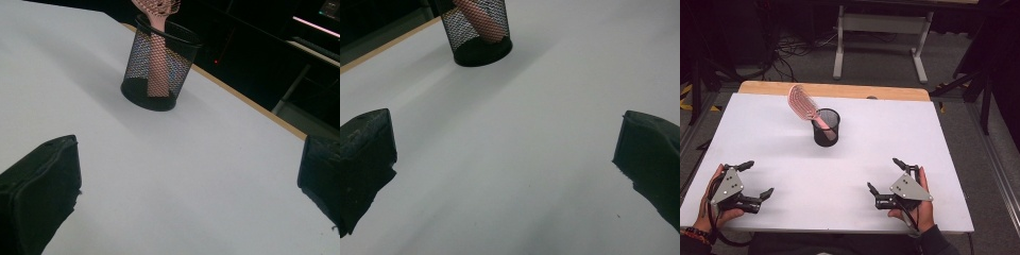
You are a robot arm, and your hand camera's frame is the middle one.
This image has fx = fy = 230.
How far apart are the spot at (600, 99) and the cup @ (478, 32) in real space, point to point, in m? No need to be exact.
approx. 0.17 meters
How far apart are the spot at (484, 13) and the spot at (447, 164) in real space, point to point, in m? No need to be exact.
approx. 0.18 meters
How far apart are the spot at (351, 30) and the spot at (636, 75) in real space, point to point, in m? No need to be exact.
approx. 1.75 meters
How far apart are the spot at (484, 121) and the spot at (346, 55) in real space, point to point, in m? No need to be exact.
approx. 1.66 meters
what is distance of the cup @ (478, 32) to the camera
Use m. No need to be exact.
approx. 0.28 meters
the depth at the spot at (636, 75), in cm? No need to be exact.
approx. 23 centimeters
